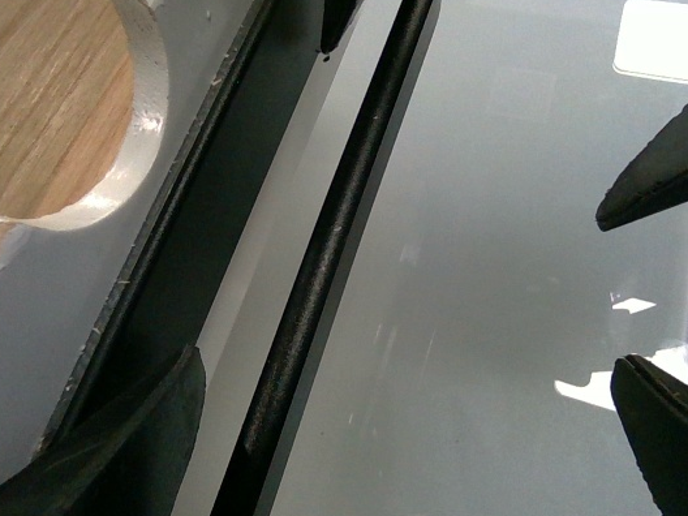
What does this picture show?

It shows a close-up of a long black bar running diagonally across pale grey surfaces, with dark gripper fingers at the edges.

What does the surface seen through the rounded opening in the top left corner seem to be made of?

Wood, or something wood-look

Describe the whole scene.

A black bar runs diagonally through the view, with a smooth, shiny pale grey surface to its right that shows bright reflections. To its left are a dark strip and a grey panel with a rounded opening, through which a light brown wood-grain surface shows. Dark gripper fingers reach in from the edges of the photo.

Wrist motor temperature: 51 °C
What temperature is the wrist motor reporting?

51 °C

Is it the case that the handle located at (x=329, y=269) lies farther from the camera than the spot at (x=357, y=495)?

No.

